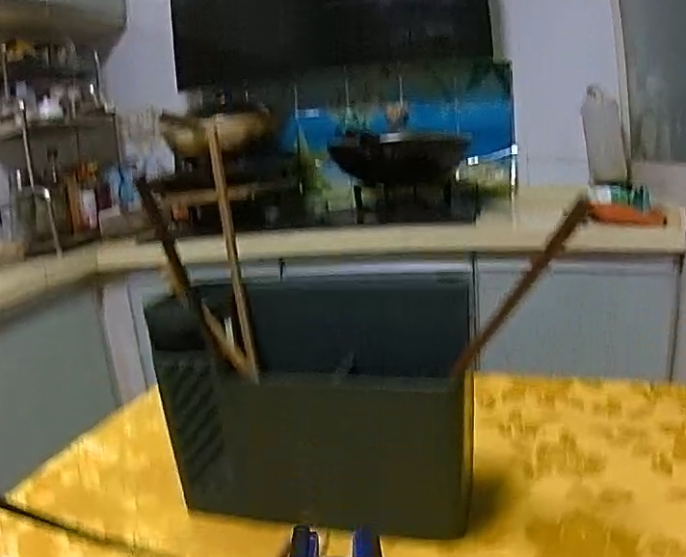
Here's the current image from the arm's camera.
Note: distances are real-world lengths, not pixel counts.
point [551, 142] / point [386, 256] distance: 70.3 cm
line length point [563, 192] to point [163, 544]: 140.2 cm
shallower of point [563, 192] and point [386, 256]: Point [386, 256]
